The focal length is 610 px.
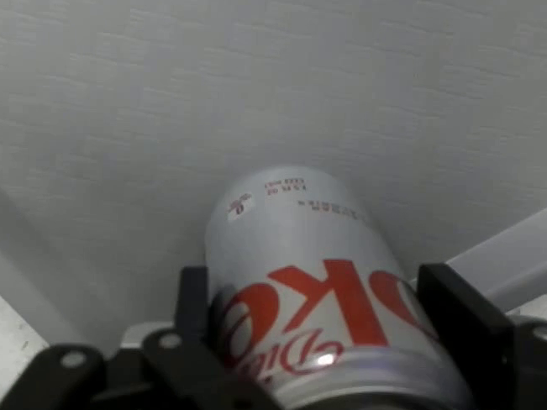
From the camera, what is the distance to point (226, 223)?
0.18 metres

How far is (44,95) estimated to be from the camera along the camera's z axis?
18.5cm

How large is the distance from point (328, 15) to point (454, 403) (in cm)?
11.5

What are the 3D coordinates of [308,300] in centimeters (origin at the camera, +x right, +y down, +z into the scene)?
(0.8, 2.1, 13.9)

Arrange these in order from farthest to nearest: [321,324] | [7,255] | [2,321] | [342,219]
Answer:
[2,321] → [7,255] → [342,219] → [321,324]

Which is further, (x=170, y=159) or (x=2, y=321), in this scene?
(x=2, y=321)

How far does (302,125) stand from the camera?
7.88 inches

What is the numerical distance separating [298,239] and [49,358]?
0.233 feet

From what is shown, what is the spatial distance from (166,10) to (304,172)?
0.06 m

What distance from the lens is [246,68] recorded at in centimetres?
19.0

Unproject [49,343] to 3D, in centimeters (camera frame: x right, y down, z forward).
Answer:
(-7.9, 4.9, 20.7)

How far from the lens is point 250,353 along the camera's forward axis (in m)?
0.13

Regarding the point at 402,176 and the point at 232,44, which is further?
the point at 402,176

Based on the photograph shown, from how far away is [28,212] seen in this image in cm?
20.1

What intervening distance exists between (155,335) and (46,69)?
100 mm

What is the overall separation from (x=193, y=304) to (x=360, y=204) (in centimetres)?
6.8

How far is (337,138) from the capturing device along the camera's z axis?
203 millimetres

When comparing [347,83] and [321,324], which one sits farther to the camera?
[347,83]

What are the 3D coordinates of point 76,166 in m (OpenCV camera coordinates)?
(-0.065, -0.013, 0.196)

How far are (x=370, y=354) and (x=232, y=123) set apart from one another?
0.318ft

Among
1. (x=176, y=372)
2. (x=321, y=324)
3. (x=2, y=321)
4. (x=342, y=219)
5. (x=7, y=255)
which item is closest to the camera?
(x=176, y=372)

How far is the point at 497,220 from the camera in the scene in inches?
8.82

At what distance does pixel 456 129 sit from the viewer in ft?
0.68
